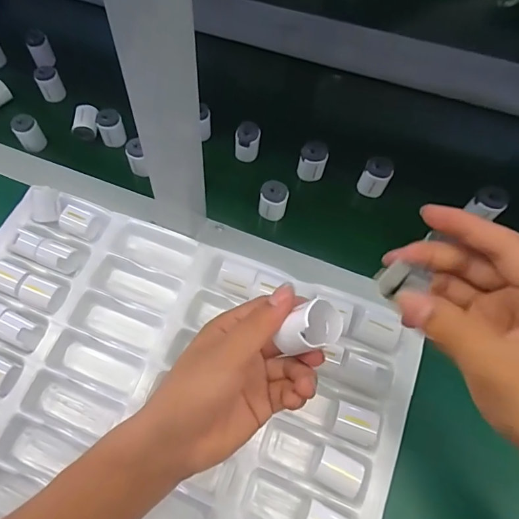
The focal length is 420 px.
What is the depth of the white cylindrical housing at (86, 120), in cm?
55.0
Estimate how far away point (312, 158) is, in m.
0.486
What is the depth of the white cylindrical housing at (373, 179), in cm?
48.9
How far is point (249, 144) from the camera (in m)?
0.503
